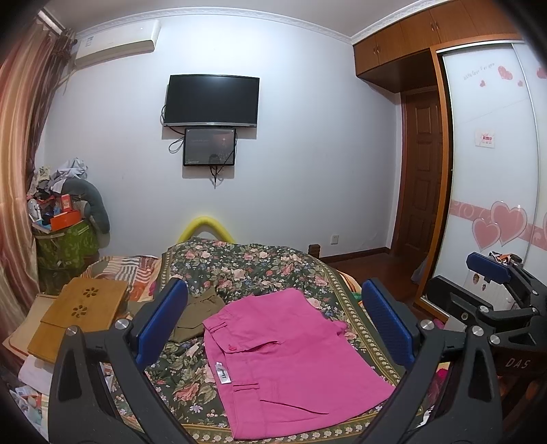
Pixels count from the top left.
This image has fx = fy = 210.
Give me the depth of the spot at pixel (410, 150). Measure in feet. A rough figure will do.
6
Let me know the depth of the spot at pixel (350, 294). Measure in feet. A rough figure will do.
2
Are the camera and the spot at pixel (165, 207) separated by more than 3 ft?
Yep
